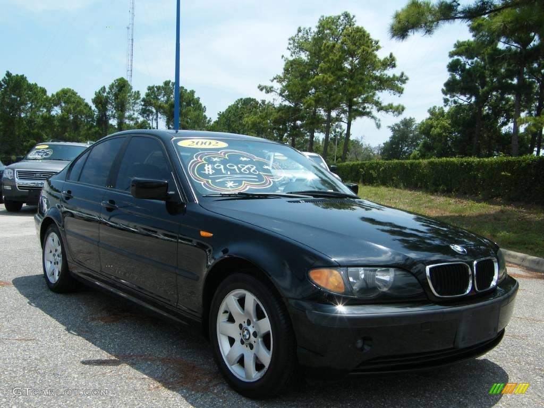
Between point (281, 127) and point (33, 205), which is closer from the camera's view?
point (33, 205)

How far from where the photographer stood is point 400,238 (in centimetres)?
283

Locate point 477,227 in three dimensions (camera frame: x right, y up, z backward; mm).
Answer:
(4558, -512, -10938)

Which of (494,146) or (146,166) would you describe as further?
(494,146)

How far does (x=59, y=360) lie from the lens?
323cm

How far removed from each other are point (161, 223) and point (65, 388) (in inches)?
45.9

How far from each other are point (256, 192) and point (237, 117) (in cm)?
7677

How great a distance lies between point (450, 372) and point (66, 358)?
249 centimetres

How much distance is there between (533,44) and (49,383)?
14.7 m

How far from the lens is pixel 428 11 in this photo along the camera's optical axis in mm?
12094

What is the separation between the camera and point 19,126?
5659cm

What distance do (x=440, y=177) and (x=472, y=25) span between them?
6120 mm

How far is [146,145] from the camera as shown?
401cm

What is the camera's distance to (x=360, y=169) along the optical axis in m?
24.2

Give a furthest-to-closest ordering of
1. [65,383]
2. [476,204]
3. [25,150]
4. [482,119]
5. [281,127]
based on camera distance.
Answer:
[25,150]
[482,119]
[281,127]
[476,204]
[65,383]

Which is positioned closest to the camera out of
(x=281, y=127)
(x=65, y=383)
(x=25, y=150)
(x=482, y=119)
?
(x=65, y=383)

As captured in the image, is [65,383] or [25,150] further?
[25,150]

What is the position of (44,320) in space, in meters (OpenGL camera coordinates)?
(-1.87, -0.96, -4.06)

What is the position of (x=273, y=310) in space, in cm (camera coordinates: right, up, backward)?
(1, -55, -254)

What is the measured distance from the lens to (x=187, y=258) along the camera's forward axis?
314cm

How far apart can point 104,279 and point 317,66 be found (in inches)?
1315

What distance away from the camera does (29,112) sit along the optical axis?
57.4 m

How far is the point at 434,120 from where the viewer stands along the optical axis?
210 ft
